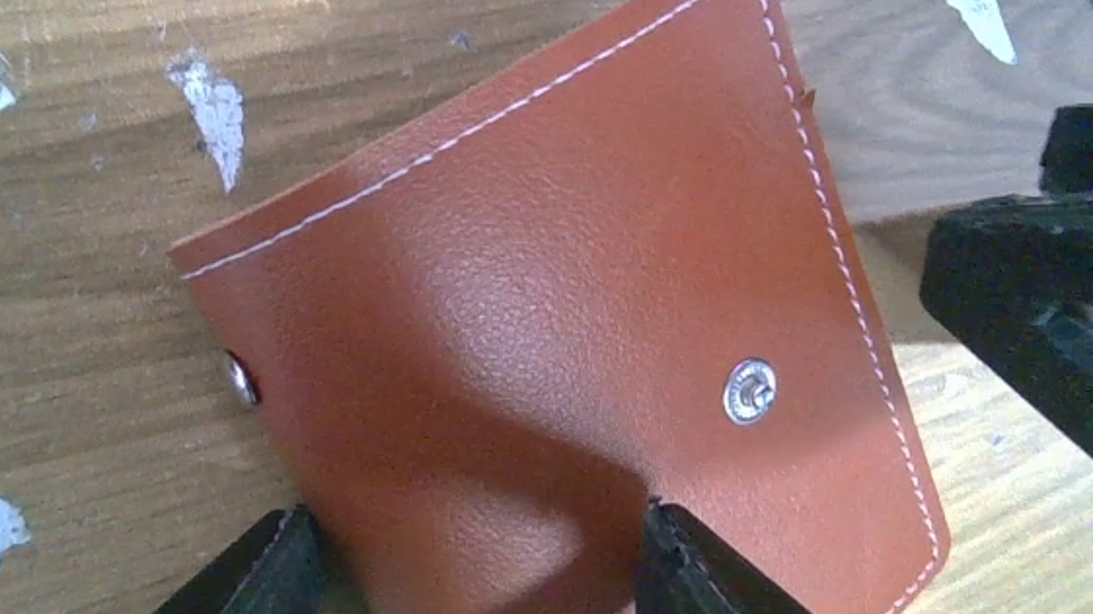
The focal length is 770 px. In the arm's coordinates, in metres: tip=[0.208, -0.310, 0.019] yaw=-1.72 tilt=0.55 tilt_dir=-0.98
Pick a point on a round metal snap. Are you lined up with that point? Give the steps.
Round metal snap: pixel (749, 400)
Where the gripper would land: (472, 557)
Offset right in the picture ≈ 0.037 m
Offset up in the picture ≈ 0.018 m
Picture right, in the arm's axes = (cos(yaw), sin(yaw)) = (cos(-1.72), sin(-1.72)) = (-0.149, -0.989)
Picture up, in the arm's axes = (-sin(yaw), cos(yaw)) = (0.989, -0.149)
Move = offset right × picture right + offset up × picture up = 0.037 × (-0.149, -0.989) + 0.018 × (0.989, -0.149) = (0.012, -0.039) m
Goal = tip + move = (0.208, -0.310) + (0.012, -0.039) = (0.220, -0.349) m
Length of the move = √(0.012² + (-0.039)²) = 0.041 m
Lined up (within 0.02 m)? 0.041 ≥ 0.02, so no
